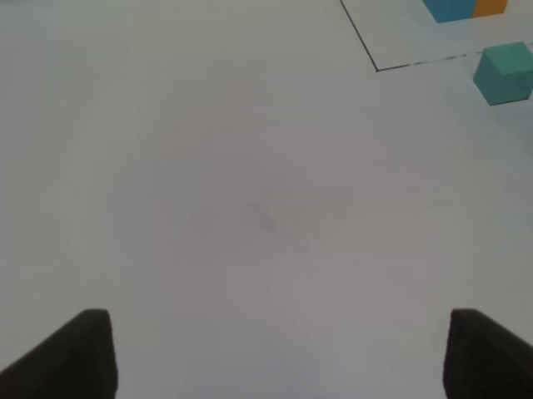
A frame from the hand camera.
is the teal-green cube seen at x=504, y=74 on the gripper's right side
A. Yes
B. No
A. Yes
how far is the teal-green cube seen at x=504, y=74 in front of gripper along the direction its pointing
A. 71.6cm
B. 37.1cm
B. 37.1cm
